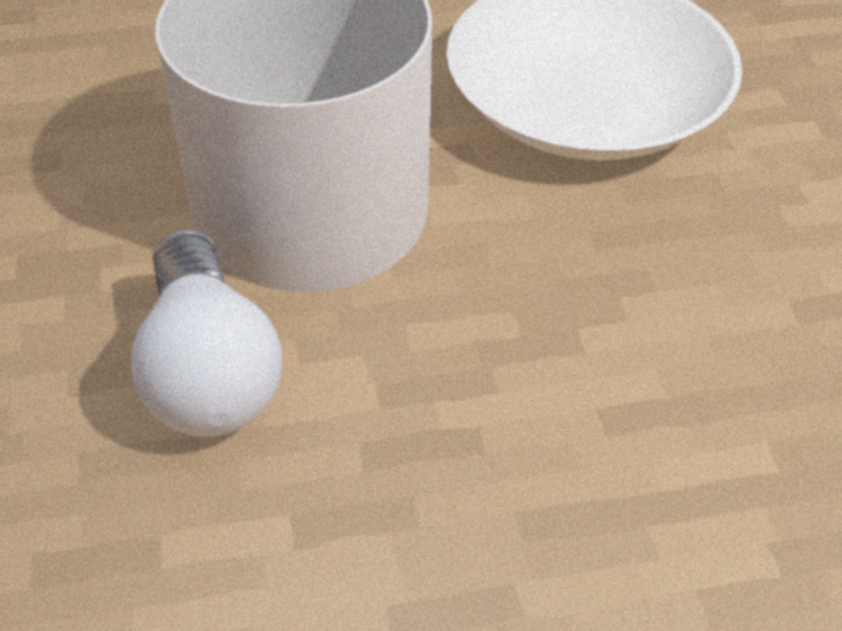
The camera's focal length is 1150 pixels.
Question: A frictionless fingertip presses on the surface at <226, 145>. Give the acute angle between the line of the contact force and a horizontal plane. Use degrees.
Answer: 0

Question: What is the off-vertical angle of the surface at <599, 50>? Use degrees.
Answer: 64

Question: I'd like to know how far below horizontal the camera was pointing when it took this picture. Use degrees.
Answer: 49

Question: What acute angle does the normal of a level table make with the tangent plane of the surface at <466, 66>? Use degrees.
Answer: 37

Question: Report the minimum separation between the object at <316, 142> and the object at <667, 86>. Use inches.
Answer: 1.1

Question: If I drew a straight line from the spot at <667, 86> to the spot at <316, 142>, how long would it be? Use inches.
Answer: 8.6

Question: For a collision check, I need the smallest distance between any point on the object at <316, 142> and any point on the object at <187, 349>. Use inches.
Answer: 0.4

